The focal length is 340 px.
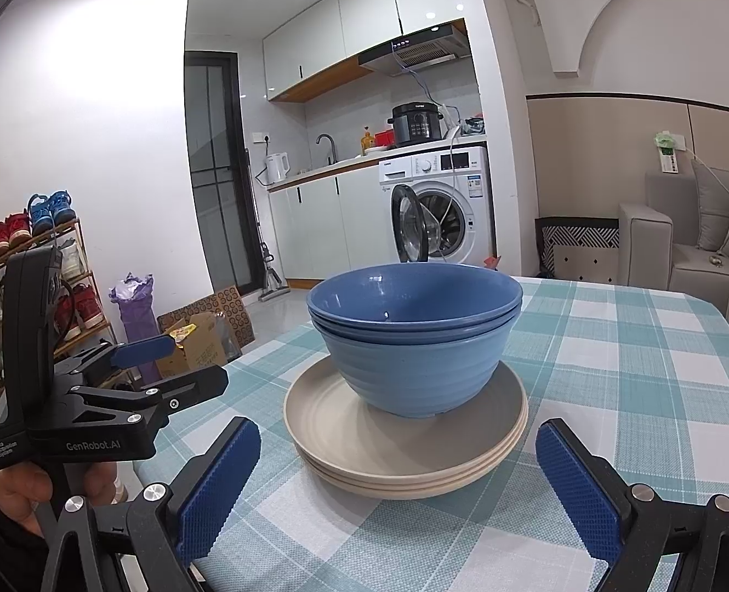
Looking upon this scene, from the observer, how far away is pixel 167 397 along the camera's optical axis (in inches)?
5.75

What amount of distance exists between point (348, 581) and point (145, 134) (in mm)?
1893

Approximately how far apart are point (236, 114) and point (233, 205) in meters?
0.78

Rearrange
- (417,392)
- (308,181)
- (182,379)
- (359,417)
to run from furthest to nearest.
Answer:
1. (308,181)
2. (359,417)
3. (417,392)
4. (182,379)

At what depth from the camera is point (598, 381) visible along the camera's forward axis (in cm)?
27.4

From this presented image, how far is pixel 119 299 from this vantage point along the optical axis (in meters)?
1.06

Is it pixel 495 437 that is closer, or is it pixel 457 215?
pixel 495 437

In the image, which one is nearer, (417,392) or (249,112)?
(417,392)

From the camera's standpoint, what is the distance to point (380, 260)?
7.034 ft

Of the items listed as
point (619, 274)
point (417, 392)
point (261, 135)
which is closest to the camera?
point (417, 392)

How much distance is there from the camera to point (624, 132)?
1323 millimetres

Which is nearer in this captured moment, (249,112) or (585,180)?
(585,180)

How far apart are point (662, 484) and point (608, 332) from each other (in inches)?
10.57

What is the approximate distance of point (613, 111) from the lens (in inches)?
52.01

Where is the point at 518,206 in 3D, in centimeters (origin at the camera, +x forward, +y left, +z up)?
(146.4, -73.1, 44.8)

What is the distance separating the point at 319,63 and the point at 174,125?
49.44 inches

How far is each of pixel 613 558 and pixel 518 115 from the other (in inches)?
75.41

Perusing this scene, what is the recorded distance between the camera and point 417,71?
2045 mm

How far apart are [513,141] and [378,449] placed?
5.237 ft

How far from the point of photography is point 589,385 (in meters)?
0.27

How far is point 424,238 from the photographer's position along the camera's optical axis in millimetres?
1424

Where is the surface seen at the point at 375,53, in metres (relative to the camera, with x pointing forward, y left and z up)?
(1.808, -0.022, 1.619)

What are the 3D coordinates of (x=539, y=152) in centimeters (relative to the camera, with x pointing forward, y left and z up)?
(172.7, -103.6, 91.3)
